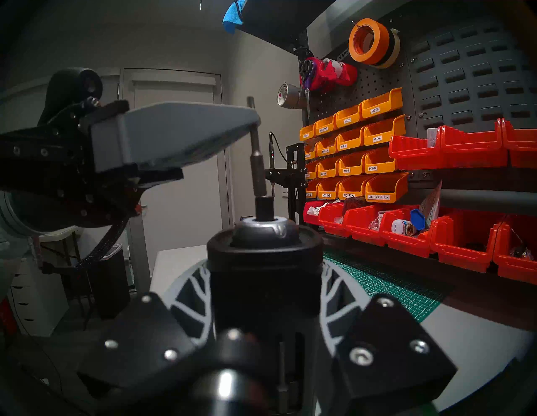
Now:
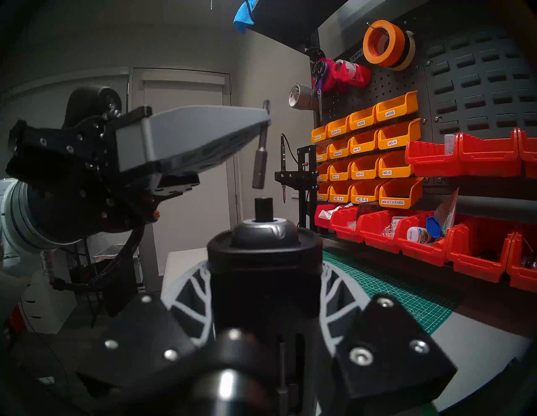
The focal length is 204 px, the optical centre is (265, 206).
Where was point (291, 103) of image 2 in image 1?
[280, 102]
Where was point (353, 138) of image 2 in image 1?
[340, 136]
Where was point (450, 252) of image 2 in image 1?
[434, 243]
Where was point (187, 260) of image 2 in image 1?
[176, 258]
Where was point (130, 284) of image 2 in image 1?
[122, 287]
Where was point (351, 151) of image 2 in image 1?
[338, 148]
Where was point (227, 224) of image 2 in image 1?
[219, 224]
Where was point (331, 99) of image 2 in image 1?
[319, 98]
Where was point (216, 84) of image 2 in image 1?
[207, 85]
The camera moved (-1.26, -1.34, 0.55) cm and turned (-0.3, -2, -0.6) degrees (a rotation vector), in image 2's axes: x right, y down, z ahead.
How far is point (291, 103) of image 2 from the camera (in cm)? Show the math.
Match in image 1: (280, 102)
Lens distortion: small
Corrected for the turn = (280, 102) rotated by (0.3, 2, 0.6) degrees = (288, 101)
Parallax in x = 288 − 291 = -3 px, too small to triangulate
Estimated depth ≈ 76.9 cm
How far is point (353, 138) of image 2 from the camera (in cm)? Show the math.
Match in image 1: (340, 136)
Lens distortion: small
Corrected for the turn = (340, 136) rotated by (0.3, 2, 0.6) degrees = (349, 135)
Parallax in x = 349 − 353 = -4 px, too small to triangulate
Estimated depth ≈ 61.2 cm
